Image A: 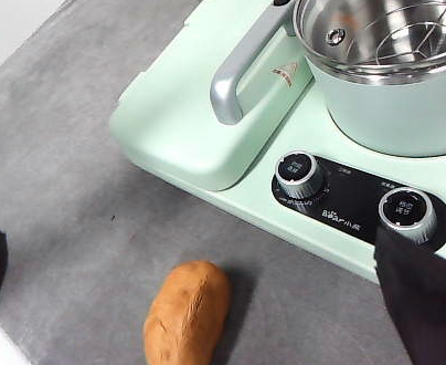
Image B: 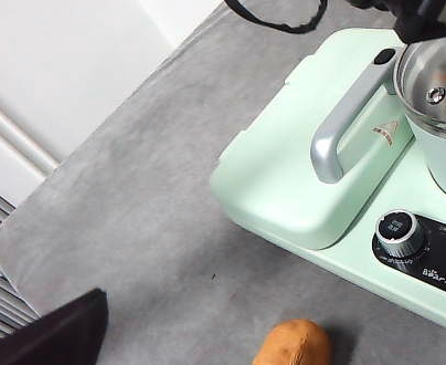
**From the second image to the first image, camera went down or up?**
Down

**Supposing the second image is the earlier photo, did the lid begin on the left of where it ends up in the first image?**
No

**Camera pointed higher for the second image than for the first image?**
Yes

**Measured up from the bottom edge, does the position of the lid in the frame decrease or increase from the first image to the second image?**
Decrease

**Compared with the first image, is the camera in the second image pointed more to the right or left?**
Left

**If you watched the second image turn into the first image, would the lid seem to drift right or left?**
Left

